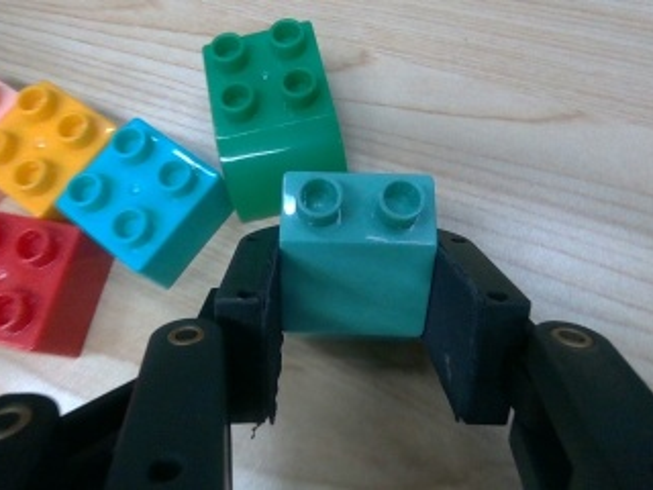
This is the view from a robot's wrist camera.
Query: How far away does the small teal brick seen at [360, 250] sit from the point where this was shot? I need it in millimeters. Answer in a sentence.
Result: Seen from the camera, the small teal brick seen at [360, 250] lies at a depth of 79 millimeters.
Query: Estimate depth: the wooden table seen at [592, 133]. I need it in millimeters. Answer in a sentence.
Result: The estimated depth of the wooden table seen at [592, 133] from the camera is 127 millimeters.
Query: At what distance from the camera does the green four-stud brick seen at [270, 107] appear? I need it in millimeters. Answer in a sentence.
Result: The green four-stud brick seen at [270, 107] appears at a camera distance of 113 millimeters.
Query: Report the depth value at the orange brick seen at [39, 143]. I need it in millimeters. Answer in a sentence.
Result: In this image, the depth of the orange brick seen at [39, 143] is roughly 116 millimeters.
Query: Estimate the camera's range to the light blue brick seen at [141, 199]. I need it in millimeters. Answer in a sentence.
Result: From the viewpoint of this photo, the light blue brick seen at [141, 199] is 109 millimeters away.
